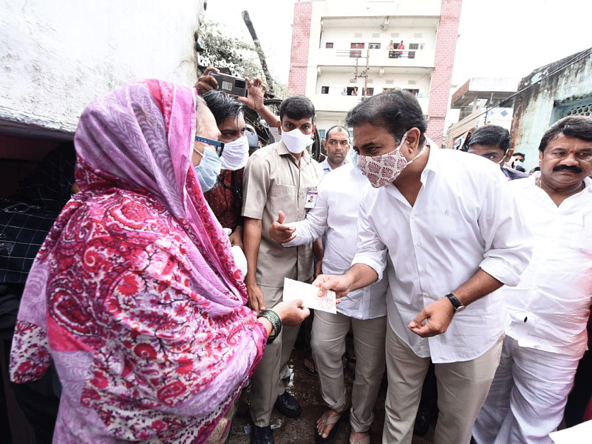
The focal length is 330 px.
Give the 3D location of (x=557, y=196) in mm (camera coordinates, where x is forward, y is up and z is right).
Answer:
(2255, 175, 1812)

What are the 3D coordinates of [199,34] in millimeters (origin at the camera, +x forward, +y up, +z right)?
(4500, 2558, -1322)

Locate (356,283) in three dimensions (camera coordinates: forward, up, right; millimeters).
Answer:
(1984, -373, 364)

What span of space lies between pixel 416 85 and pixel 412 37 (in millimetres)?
3497

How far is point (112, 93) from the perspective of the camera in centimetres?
126

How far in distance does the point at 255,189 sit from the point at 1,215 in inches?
58.4

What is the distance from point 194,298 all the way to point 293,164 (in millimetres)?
1744

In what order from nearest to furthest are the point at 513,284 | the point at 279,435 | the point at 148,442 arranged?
the point at 148,442, the point at 513,284, the point at 279,435

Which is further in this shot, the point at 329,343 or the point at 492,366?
the point at 329,343

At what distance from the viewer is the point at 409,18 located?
78.9 feet

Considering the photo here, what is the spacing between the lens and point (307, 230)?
258 cm

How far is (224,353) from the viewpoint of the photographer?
1252mm

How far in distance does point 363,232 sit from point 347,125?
28.3 inches

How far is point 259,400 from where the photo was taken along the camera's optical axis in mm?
2478

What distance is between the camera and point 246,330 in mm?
1428

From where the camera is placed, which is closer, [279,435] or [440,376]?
[440,376]

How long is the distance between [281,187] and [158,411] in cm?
175

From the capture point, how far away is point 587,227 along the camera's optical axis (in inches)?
80.9

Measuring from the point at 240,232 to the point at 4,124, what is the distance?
1580 mm

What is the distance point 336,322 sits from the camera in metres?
2.63

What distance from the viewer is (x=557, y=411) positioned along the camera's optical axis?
7.09 ft

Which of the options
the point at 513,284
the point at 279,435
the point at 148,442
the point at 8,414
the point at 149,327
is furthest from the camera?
the point at 279,435

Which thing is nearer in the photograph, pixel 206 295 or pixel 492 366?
pixel 206 295
